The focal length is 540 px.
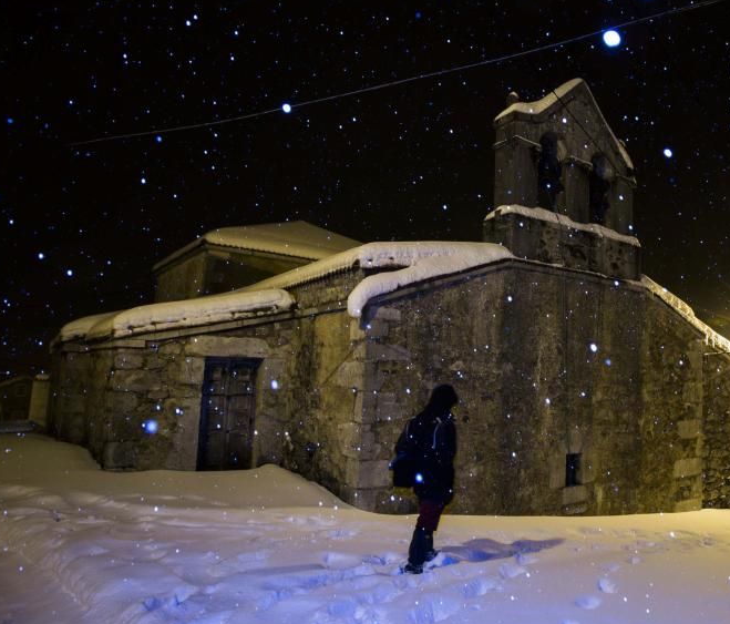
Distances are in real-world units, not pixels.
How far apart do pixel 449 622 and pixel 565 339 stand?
254 inches

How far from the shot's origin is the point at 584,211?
10072mm

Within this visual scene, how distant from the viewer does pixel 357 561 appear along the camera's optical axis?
190 inches

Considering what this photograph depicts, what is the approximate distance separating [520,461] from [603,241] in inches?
176

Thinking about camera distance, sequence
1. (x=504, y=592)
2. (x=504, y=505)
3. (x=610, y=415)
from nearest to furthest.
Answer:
1. (x=504, y=592)
2. (x=504, y=505)
3. (x=610, y=415)

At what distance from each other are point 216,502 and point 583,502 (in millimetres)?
5928

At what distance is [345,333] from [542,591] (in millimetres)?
4684

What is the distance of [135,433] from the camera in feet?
28.3

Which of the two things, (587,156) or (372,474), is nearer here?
(372,474)

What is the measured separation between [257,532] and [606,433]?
650 cm

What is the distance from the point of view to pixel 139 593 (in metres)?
4.04

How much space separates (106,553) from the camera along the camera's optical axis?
195 inches

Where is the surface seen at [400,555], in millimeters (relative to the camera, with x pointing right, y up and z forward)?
(329, -2250, 5029)

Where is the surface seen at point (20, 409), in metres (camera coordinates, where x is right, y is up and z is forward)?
(-17.39, -4.91, 27.70)

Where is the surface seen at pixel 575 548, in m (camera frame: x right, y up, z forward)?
(2.15, -2.41, 5.54)

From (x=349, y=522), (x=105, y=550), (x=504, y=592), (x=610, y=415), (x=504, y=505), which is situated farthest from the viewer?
(x=610, y=415)

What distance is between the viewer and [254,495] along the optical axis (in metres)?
7.71

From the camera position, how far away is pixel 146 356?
28.7ft

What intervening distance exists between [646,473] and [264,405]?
710 centimetres

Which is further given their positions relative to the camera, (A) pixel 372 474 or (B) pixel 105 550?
(A) pixel 372 474

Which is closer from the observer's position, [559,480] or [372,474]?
[372,474]

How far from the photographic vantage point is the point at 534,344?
871 cm

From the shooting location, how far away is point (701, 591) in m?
4.12
